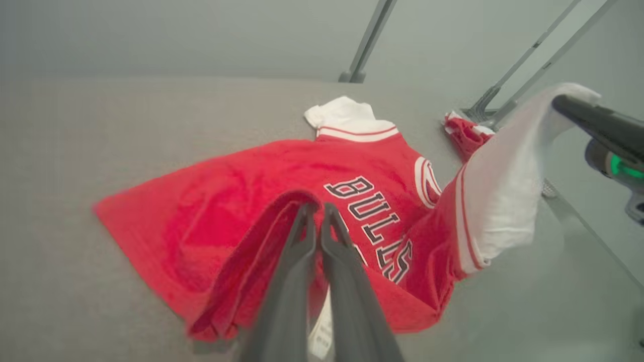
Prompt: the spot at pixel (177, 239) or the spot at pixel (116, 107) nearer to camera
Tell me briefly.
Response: the spot at pixel (177, 239)

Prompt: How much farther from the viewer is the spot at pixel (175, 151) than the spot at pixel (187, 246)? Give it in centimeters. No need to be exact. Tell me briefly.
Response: About 7 cm.

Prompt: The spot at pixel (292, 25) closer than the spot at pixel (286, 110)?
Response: no

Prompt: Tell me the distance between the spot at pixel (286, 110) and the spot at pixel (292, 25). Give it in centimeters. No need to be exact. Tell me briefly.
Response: It comes to 32 cm.

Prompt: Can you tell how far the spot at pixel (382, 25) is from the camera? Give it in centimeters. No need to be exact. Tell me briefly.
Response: Close to 70 cm.

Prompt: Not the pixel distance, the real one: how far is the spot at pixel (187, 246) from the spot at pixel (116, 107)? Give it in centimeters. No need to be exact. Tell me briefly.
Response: Roughly 23 cm.

